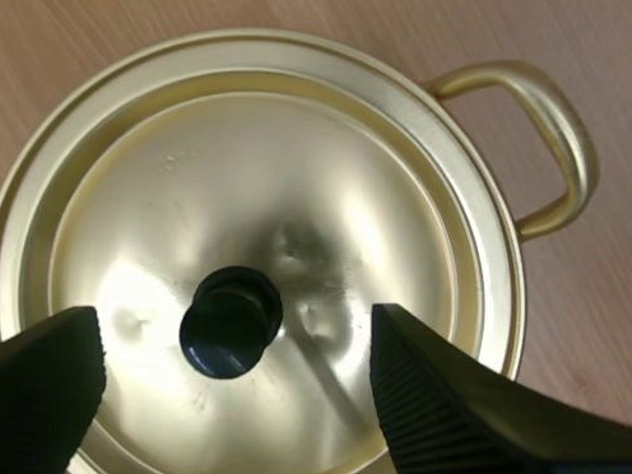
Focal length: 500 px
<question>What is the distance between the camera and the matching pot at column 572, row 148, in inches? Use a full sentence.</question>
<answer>The matching pot at column 572, row 148 lies at roughly 5.0 inches from the camera.</answer>
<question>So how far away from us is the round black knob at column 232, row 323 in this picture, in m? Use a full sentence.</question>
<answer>In this image, the depth of the round black knob at column 232, row 323 is roughly 0.125 meters.</answer>
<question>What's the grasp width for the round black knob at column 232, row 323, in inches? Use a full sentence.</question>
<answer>The round black knob at column 232, row 323 is approximately 0.9 inches in width.</answer>
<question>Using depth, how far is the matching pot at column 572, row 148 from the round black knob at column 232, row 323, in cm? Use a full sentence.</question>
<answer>The estimated distance from the round black knob at column 232, row 323 to the matching pot at column 572, row 148 is 9.8 centimeters.</answer>
